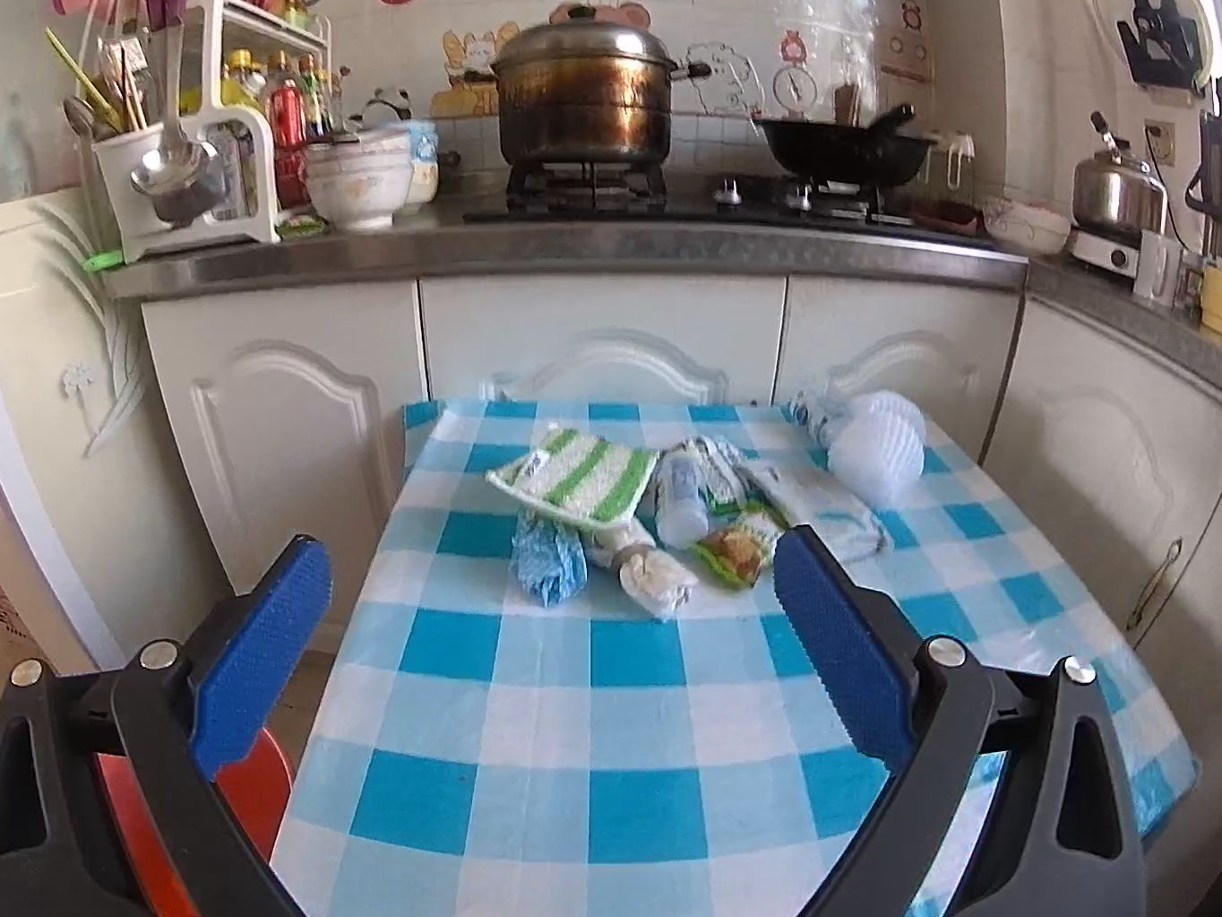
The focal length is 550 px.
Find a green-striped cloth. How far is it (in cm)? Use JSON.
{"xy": [586, 482], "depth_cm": 36.4}
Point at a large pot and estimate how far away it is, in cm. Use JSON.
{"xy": [586, 90], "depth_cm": 63.2}
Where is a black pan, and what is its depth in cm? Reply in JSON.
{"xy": [874, 158], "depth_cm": 64.8}
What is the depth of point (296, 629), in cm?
9.3
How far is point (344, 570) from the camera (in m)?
0.74
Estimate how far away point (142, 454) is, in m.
0.67
